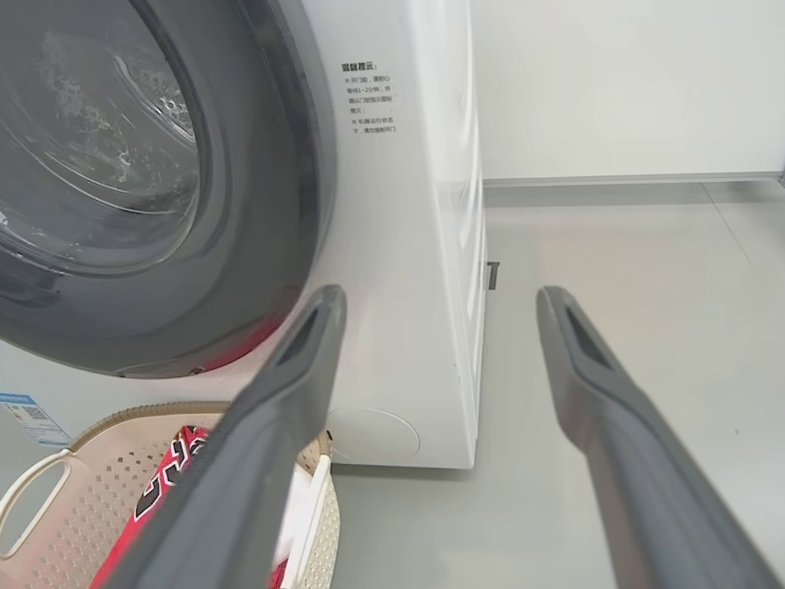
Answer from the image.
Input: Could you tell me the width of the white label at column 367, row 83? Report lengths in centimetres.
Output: About 3.2 centimetres.
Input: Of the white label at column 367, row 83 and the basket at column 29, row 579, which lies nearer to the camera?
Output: The white label.
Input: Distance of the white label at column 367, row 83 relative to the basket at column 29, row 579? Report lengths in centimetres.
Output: About 52.0 centimetres.
